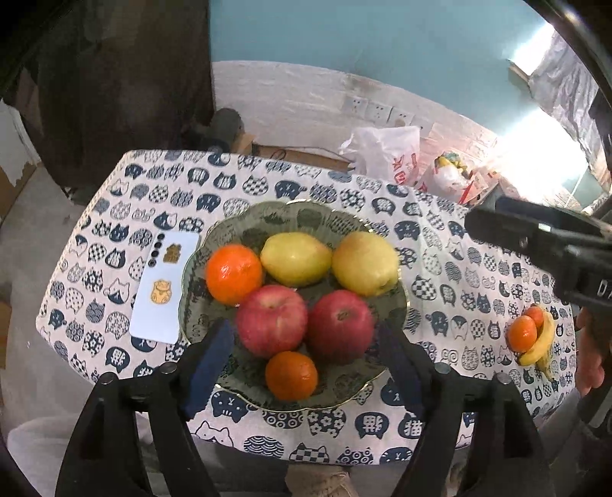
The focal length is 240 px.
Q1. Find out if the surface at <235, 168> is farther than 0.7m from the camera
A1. No.

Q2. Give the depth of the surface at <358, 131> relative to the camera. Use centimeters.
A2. Approximately 66.2cm.

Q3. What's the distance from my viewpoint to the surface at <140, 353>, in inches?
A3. Approximately 8.4in.

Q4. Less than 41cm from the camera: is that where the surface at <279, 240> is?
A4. Yes.

